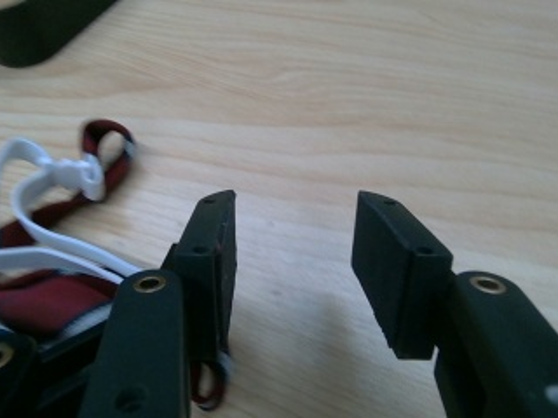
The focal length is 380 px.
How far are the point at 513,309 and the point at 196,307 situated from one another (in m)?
0.057

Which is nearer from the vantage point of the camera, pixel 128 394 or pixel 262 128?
pixel 128 394

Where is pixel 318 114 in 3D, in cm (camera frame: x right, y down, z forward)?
(1.8, -4.3, 17.2)

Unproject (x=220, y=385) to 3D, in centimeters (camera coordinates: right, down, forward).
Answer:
(-1.7, 5.2, 10.9)

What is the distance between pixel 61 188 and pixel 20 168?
2.4 centimetres

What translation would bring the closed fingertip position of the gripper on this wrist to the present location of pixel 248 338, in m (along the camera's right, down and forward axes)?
(-0.014, 0.033, 0.007)

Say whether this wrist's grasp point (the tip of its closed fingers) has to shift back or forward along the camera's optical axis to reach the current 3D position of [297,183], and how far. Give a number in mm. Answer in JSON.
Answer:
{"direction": "forward", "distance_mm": 39}

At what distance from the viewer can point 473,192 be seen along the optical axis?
151mm

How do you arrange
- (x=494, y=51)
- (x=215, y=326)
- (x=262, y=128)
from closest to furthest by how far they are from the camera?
(x=215, y=326) < (x=262, y=128) < (x=494, y=51)

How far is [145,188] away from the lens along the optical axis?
14.9 centimetres

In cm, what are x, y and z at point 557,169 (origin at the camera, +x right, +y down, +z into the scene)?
(11.3, -1.6, 15.7)

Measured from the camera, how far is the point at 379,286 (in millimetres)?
88

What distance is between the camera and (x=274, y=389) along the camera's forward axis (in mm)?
112

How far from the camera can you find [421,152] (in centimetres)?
16.1

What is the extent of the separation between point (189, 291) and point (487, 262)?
0.109m

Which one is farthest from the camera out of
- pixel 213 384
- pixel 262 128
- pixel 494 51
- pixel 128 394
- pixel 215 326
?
pixel 494 51

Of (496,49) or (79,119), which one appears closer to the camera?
(79,119)

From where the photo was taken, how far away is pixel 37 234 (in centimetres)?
12.3

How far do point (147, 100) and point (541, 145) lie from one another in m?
0.175

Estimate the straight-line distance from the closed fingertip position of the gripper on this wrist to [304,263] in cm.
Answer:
2.4

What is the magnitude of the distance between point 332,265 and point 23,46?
0.180 m

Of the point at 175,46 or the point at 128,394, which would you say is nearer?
the point at 128,394

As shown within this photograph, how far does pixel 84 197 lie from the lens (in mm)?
141

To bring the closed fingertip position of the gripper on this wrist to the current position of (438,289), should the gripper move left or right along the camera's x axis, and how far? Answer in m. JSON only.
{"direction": "right", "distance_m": 0.027}

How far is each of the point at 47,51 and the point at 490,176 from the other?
21.6 cm

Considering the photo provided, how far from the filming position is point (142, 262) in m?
0.132

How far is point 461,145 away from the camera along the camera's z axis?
0.163 meters
